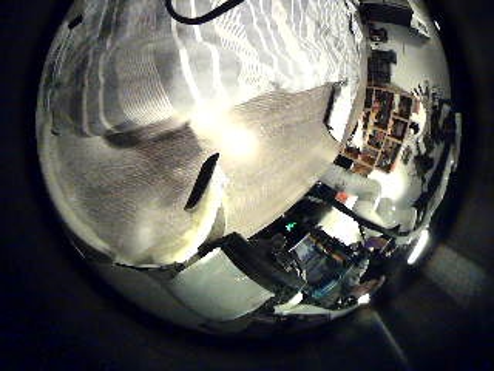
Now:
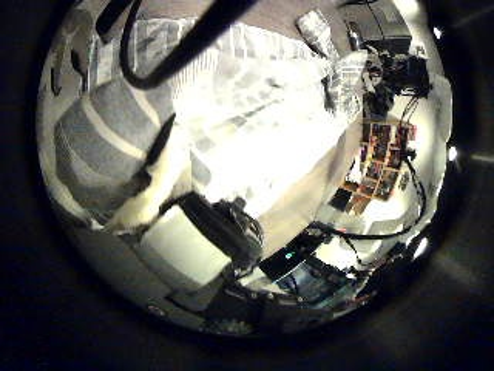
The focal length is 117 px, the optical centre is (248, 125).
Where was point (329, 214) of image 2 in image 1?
[332, 175]
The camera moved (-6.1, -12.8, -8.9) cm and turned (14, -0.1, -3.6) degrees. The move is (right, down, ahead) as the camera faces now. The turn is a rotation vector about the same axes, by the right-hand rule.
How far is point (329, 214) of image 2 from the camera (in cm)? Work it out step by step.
Same point in image 1: (332, 175)
Lens distortion: too large to triangulate
Estimated depth ≈ 39.6 cm
